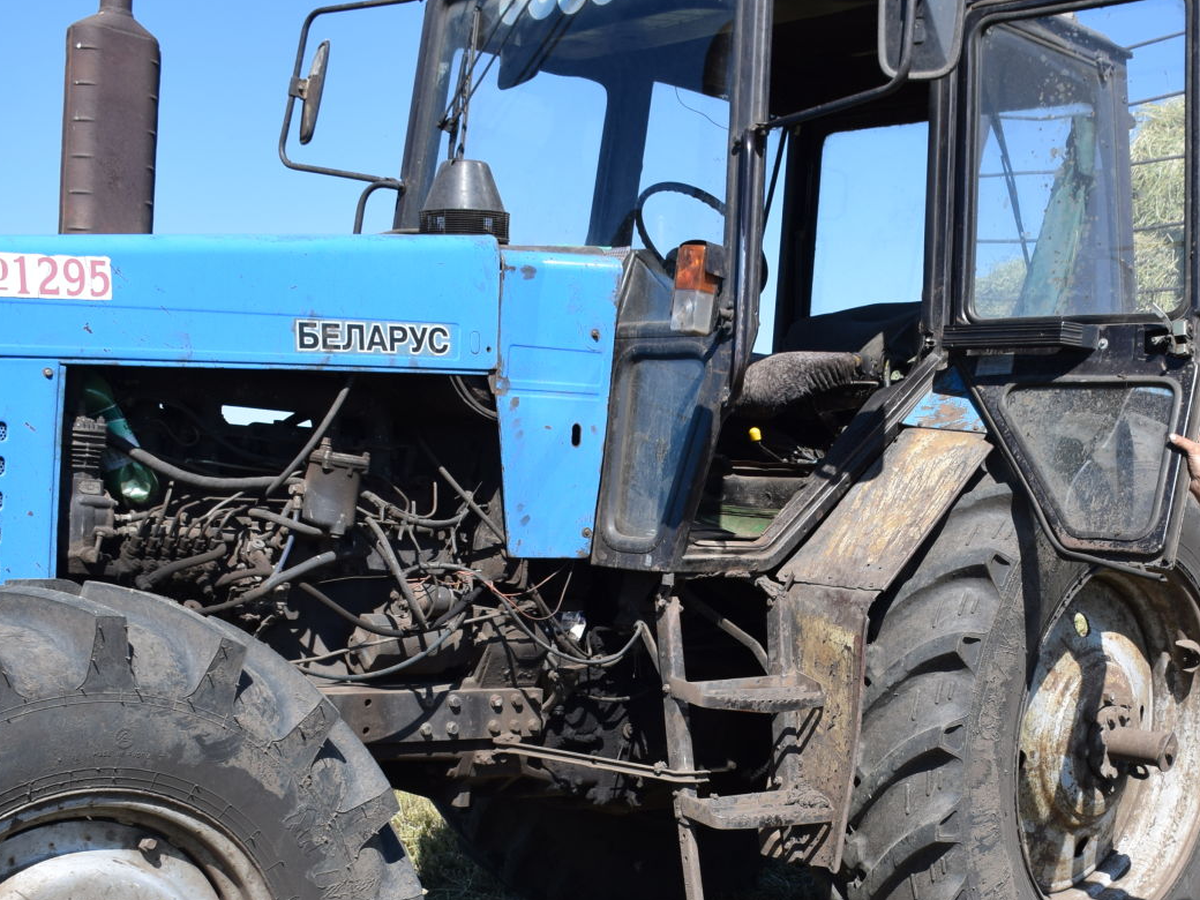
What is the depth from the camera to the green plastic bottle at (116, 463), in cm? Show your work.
Edges: (84, 381), (148, 504)
Actual span parallel to the image plane ≈ 28.8 cm
Span in pixels = √((148 − 84)² + (504 − 381)²) = 139 px
Focal length ≈ 1650 px
Depth = focal length × actual span / span in pixels = 1650 × 28.8 / 139 = 341.9 cm
